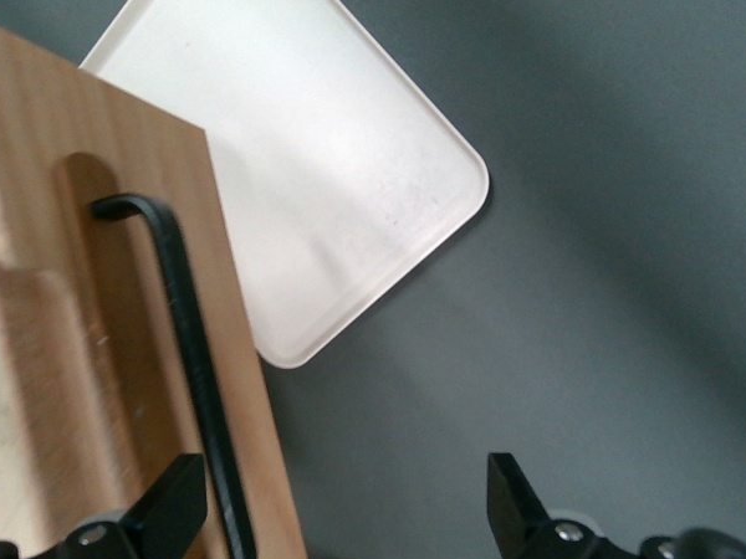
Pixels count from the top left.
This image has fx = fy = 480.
1. What planar move lines the claw up with the long black bar handle, no forward motion? Answer in metres. No need to be exact. Positive means left and down.
[0.09, -0.09]
2. If the gripper moves 0.08 m in the direction it points, is it still short of the long black bar handle, or not? (yes/no)
no
